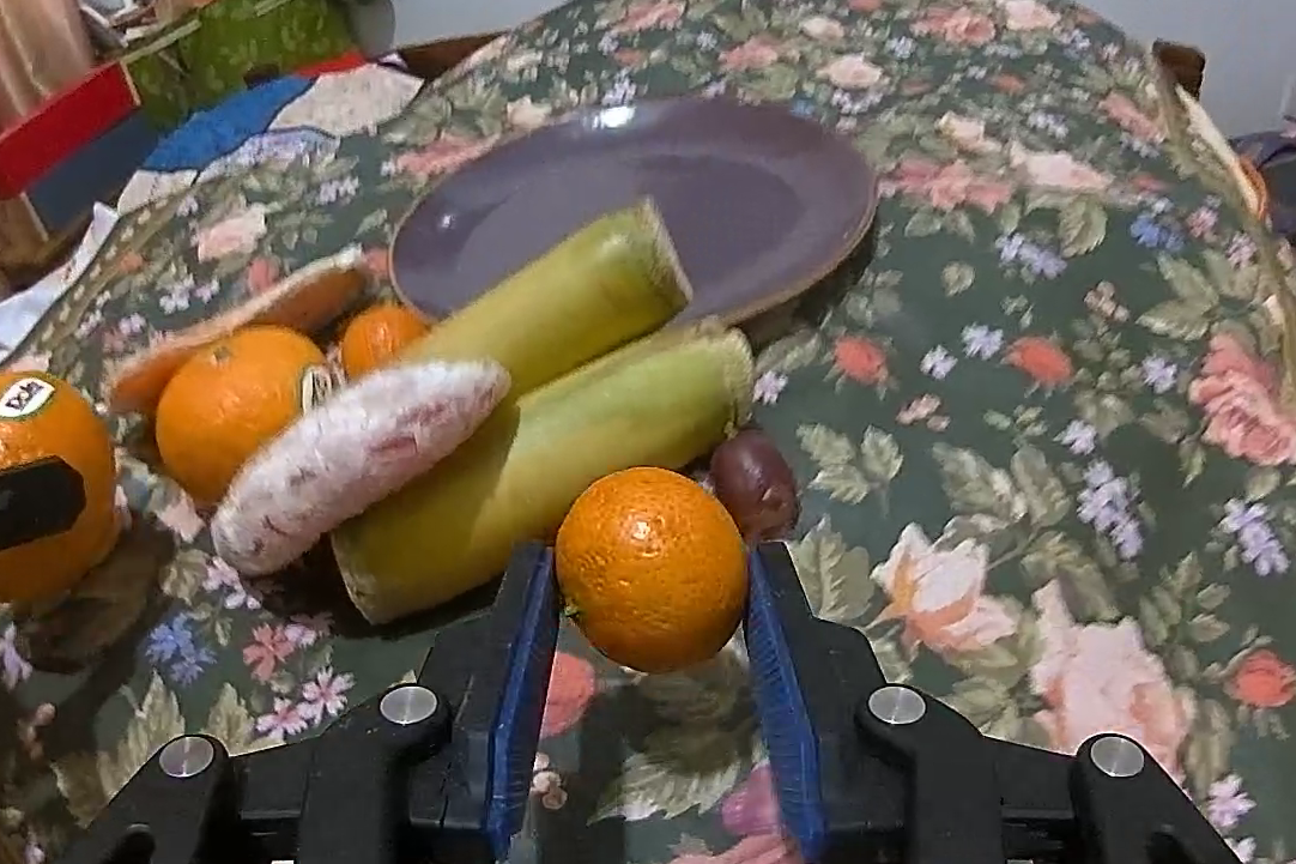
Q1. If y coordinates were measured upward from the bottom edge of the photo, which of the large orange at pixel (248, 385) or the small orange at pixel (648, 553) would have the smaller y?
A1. The small orange

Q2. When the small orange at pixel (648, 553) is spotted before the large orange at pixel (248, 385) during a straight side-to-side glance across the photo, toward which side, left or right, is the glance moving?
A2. Left

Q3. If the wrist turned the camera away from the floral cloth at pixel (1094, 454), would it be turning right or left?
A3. Left

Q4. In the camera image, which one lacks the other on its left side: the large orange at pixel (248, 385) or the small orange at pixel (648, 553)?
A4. The large orange

